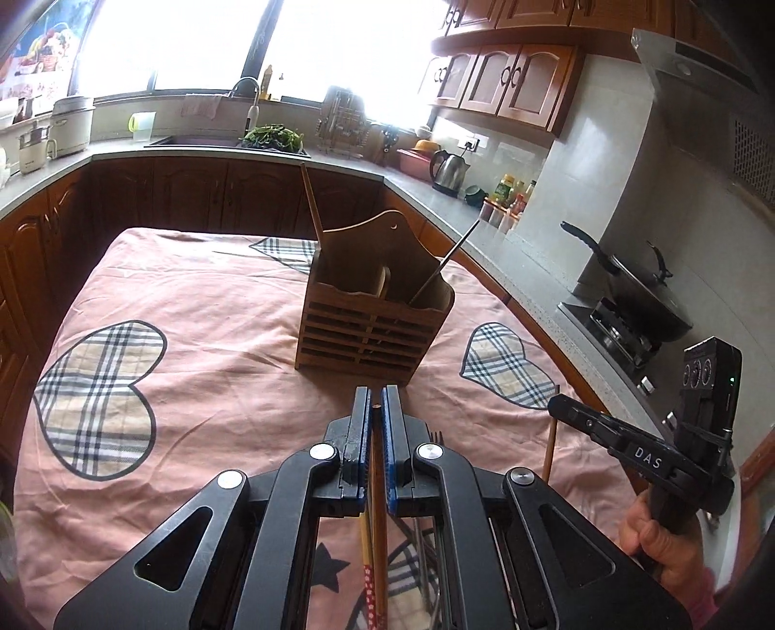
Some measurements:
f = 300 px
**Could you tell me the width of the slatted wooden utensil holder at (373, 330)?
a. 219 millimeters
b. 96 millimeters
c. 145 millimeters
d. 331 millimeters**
c

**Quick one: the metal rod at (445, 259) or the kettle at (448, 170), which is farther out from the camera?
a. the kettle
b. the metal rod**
a

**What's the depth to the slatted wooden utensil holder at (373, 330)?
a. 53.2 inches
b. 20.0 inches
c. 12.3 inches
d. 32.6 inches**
c

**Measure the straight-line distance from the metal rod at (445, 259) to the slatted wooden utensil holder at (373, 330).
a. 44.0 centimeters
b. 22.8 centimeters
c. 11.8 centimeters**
c

